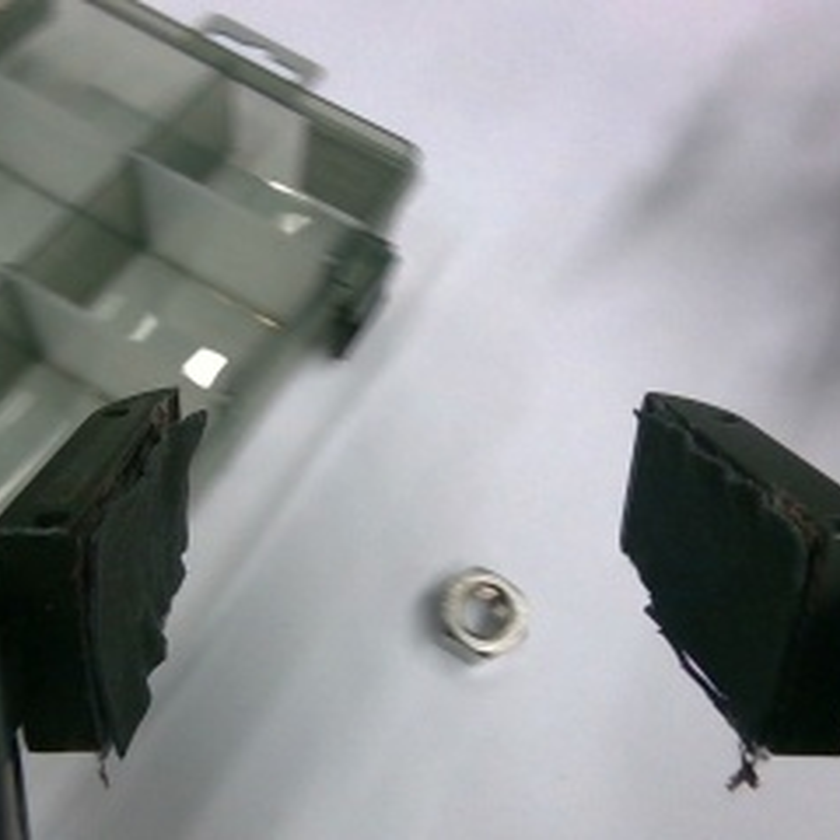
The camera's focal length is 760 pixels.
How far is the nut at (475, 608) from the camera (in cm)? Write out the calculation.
Actual size ~ 2.2 cm
Opposite edges: (448, 581), (512, 645)
Size in the image = sqrt((512 - 448)**2 + (645 - 581)**2) = 91 px
Distance from the camera = focal length * actual size / size in the image = 760 * 2.2 / 91 = 18.4 cm
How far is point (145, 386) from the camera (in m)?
0.194
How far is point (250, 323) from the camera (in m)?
0.231
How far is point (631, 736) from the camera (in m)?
0.194
